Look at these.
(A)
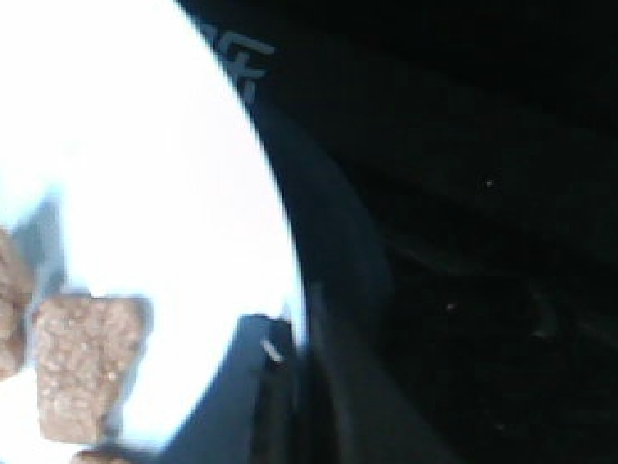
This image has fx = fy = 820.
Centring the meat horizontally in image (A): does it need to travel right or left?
right

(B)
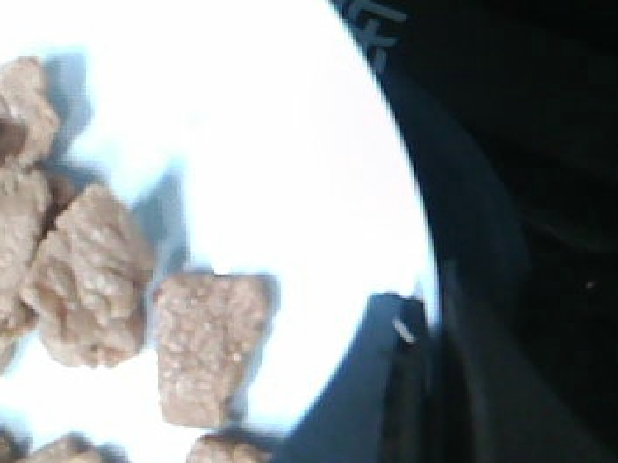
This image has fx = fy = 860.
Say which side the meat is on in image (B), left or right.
left

